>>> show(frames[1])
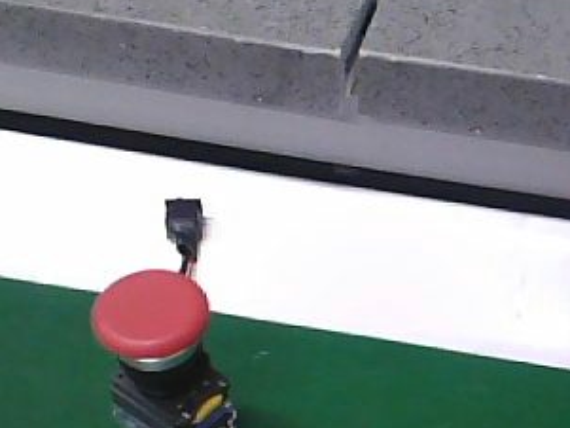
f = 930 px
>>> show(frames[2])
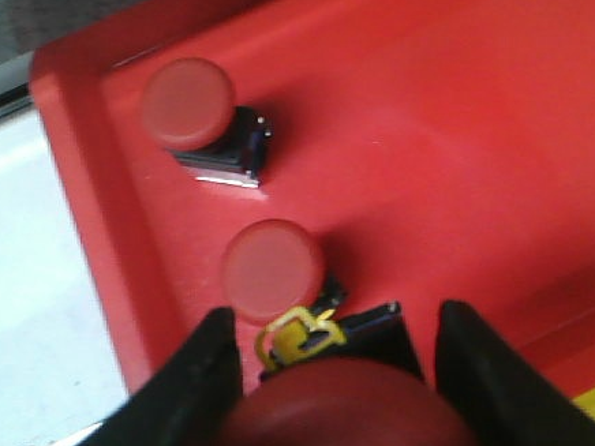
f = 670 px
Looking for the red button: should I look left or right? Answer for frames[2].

left

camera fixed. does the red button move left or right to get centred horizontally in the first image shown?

right

